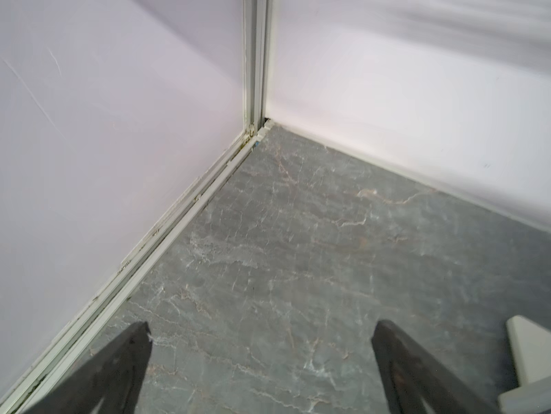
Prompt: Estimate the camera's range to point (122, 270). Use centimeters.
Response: around 30.7 centimeters

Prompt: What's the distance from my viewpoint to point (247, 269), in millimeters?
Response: around 292 millimeters

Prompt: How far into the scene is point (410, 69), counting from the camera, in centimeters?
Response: around 35.5 centimeters

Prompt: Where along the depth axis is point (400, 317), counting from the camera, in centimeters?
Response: around 28.2 centimeters

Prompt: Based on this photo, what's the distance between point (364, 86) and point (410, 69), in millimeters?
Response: around 63 millimeters

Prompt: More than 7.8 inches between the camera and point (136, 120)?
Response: yes

